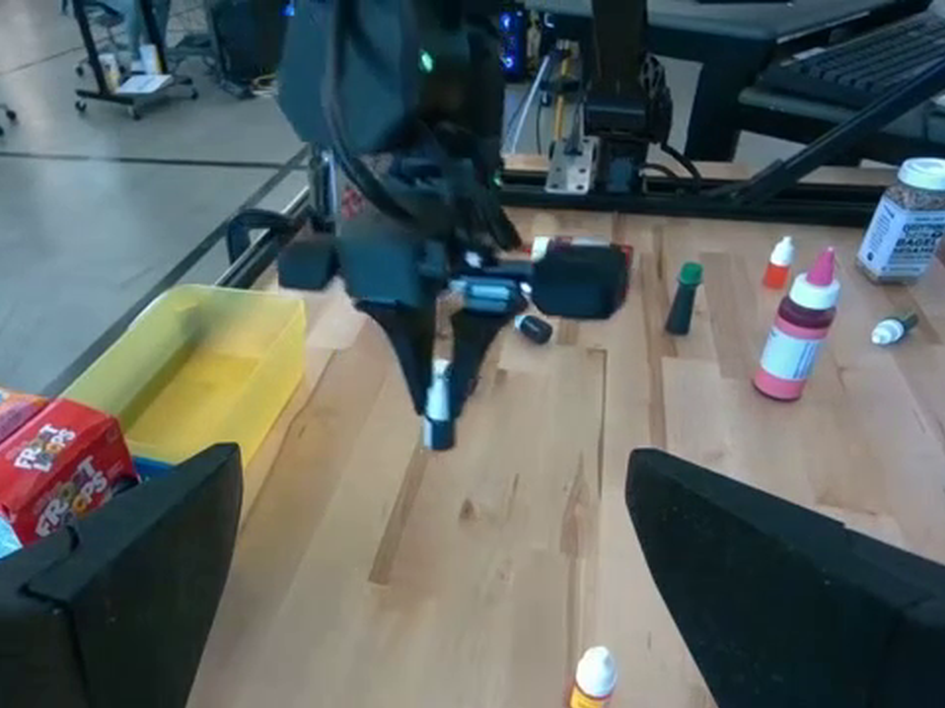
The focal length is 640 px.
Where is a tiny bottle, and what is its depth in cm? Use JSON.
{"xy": [809, 306], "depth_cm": 38.8}
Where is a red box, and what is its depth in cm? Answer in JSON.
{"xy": [50, 474], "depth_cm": 30.3}
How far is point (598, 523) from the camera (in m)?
0.367
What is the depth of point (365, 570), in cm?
35.9
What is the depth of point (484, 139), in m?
0.281
